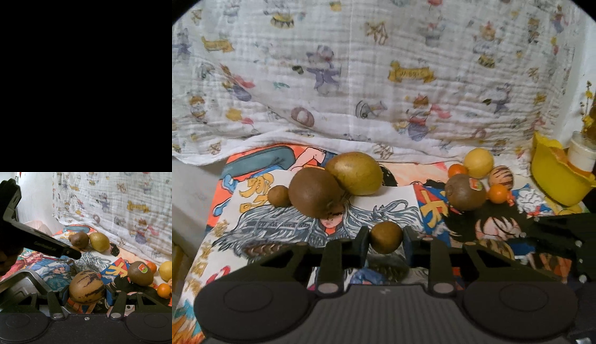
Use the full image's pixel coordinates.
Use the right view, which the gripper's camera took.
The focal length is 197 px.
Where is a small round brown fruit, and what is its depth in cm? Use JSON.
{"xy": [385, 236], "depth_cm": 13.8}
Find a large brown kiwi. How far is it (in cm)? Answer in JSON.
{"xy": [314, 194], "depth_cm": 19.7}
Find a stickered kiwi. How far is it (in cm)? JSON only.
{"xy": [465, 192], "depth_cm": 24.6}
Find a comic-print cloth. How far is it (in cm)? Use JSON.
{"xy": [384, 196], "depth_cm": 26.6}
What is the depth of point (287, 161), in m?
0.259
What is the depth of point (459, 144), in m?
0.353
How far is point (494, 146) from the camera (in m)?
0.380
